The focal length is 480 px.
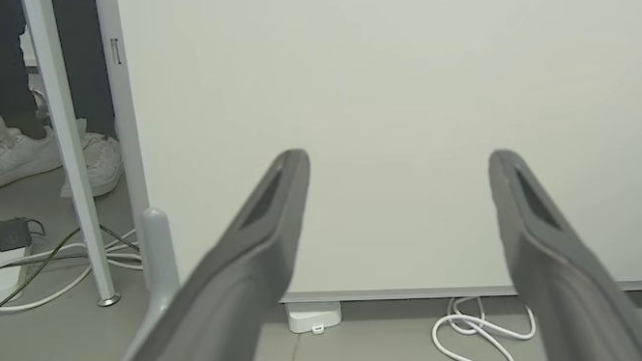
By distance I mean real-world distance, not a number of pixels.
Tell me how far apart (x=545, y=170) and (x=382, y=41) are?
1.095 ft

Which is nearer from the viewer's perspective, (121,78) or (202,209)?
(121,78)

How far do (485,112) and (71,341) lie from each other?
0.81 m

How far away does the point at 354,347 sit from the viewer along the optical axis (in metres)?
0.84

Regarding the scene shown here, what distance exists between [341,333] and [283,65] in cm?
48.1

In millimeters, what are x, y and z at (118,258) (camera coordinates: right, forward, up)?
(-439, 1161, -168)

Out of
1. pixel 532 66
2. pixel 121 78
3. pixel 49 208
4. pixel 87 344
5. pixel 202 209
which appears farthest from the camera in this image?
pixel 49 208

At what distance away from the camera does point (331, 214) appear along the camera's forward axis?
787 mm

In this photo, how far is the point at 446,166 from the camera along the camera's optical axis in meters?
0.73

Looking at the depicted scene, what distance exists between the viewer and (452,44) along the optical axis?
644mm

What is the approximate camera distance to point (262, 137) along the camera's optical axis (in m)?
0.74

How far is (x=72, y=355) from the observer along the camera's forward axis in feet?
2.93

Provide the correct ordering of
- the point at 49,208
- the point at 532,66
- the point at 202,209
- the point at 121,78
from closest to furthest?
the point at 532,66
the point at 121,78
the point at 202,209
the point at 49,208

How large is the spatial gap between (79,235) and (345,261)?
766mm

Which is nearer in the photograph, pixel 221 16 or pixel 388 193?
pixel 221 16

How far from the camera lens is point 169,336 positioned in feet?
0.23

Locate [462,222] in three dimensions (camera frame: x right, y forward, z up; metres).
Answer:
(0.235, 0.768, -0.072)

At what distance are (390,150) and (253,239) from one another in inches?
25.85

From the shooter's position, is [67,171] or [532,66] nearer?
[532,66]

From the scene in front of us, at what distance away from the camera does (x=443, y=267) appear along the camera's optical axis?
0.81 metres

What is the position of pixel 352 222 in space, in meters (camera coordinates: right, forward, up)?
(0.054, 0.789, -0.069)

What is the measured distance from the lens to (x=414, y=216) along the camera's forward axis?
0.77 m

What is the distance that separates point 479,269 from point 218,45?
556mm
